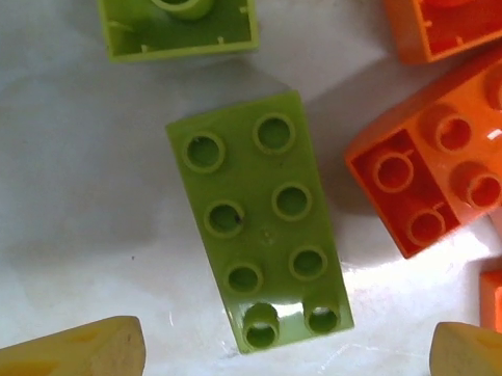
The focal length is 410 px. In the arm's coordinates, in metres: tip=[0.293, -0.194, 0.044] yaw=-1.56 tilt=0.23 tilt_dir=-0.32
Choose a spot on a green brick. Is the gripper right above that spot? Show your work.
Green brick: at (259, 218)
Going straight down, the gripper lands at: (285, 314)
Gap right in the image ≈ -0.007 m
Gap up in the image ≈ 0.025 m
Image right, in the arm's axes = (cos(yaw), sin(yaw)) = (cos(-1.56), sin(-1.56)) = (0.011, -1.000)
Image up, in the arm's axes = (-sin(yaw), cos(yaw)) = (1.000, 0.011)
Move = gap right · image right + gap up · image up = -0.007 · (0.011, -1.000) + 0.025 · (1.000, 0.011) = (0.025, 0.007) m
New position = tip + move = (0.293, -0.194) + (0.025, 0.007) = (0.318, -0.187) m
Length of the move = √(0.025² + 0.007²) = 0.026 m
Lined up (within 0.02 m)? 0.026 ≥ 0.02, so no
